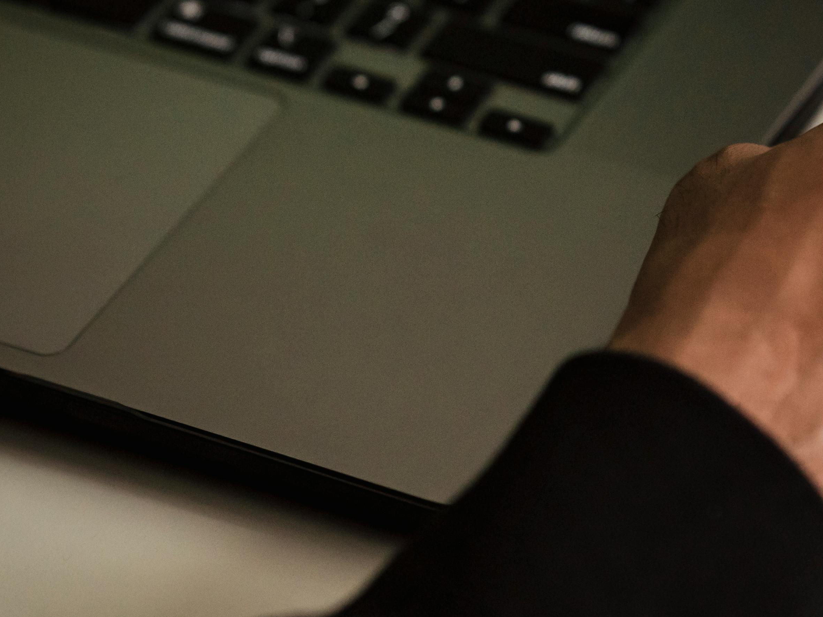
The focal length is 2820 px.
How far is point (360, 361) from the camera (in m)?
0.588
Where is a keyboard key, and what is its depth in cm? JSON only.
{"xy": [514, 61], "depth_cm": 64.8}
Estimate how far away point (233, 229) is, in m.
0.618
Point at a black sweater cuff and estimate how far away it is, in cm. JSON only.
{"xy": [621, 582], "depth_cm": 51.6}
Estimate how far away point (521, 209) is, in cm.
61.8
